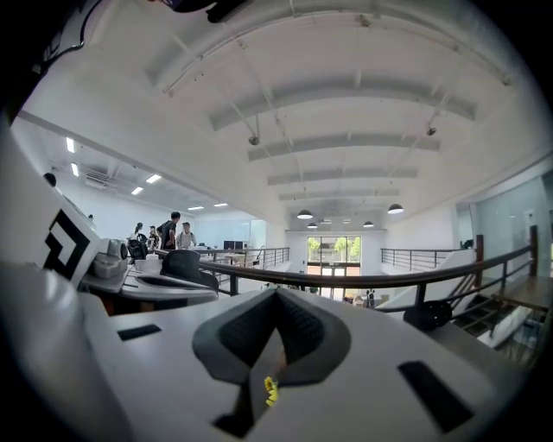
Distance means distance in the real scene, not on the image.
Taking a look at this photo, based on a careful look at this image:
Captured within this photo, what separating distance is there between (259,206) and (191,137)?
306.8 cm

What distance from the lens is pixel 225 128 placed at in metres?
2.443

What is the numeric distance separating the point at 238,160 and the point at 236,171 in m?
0.364

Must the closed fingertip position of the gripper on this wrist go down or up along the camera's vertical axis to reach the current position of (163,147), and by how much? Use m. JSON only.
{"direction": "up", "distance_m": 1.234}

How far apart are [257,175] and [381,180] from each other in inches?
182.28

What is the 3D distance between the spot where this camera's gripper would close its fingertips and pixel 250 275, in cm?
92.9

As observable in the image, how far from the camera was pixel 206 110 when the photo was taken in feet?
6.286

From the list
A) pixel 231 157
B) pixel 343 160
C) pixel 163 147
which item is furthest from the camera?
pixel 343 160

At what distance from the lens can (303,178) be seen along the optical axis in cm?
456.3

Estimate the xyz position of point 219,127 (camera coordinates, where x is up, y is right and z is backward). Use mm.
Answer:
(2015, -1199, -2262)

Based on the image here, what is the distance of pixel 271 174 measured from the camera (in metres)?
4.700

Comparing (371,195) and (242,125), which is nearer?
(242,125)

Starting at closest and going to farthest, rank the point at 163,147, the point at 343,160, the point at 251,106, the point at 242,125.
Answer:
the point at 163,147, the point at 251,106, the point at 242,125, the point at 343,160

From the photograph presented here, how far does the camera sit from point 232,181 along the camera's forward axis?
3.237m

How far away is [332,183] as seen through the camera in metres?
4.678

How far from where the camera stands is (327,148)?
10.489 feet

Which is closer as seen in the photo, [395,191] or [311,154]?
[311,154]

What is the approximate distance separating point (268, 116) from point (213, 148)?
136.4 centimetres

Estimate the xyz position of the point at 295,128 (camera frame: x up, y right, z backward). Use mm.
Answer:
(2235, 442, -2669)

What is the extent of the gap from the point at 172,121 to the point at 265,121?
1.807m

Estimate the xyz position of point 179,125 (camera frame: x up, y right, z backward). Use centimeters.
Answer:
(170.2, -170.3, -164.7)

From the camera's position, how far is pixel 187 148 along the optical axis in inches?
74.56

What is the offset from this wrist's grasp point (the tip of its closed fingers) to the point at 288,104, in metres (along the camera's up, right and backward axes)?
(2.144, 0.202, -1.738)

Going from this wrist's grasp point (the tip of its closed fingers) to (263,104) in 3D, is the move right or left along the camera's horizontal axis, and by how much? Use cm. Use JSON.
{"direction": "left", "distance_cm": 23.2}

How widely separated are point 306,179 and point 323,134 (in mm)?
1853

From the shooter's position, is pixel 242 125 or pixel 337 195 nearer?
pixel 242 125

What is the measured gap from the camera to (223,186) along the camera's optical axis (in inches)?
114.51
